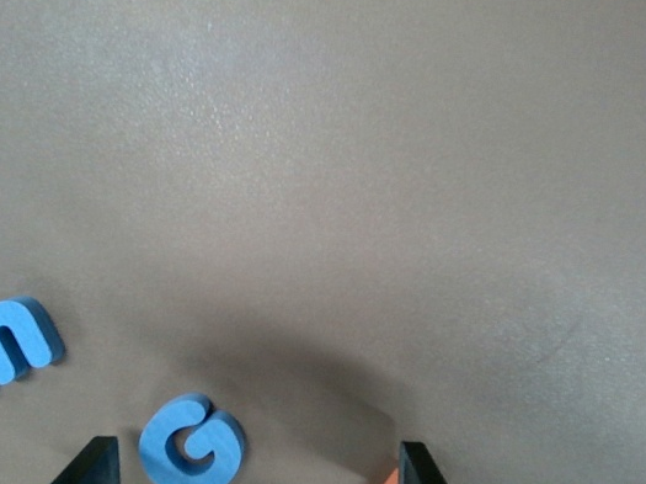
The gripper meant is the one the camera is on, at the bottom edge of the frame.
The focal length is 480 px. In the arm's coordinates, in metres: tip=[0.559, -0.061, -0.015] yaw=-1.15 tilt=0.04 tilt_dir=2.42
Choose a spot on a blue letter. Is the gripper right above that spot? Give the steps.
Blue letter: at (215, 440)
Spot straight below the gripper: (259, 462)
Error right in the image ≈ -0.011 m
Error up in the image ≈ 0.015 m
Image right, in the arm's axes = (cos(yaw), sin(yaw)) = (cos(-1.15), sin(-1.15)) = (0.408, -0.913)
Image up, in the arm's axes = (-sin(yaw), cos(yaw)) = (0.913, 0.408)
Move = error right × image right + error up × image up = -0.011 × (0.408, -0.913) + 0.015 × (0.913, 0.408) = (0.009, 0.016) m
New position = tip + move = (0.559, -0.061) + (0.009, 0.016) = (0.568, -0.045) m
Length of the move = √(0.009² + 0.016²) = 0.018 m
Lined up (within 0.02 m)? 0.018 < 0.02, so yes
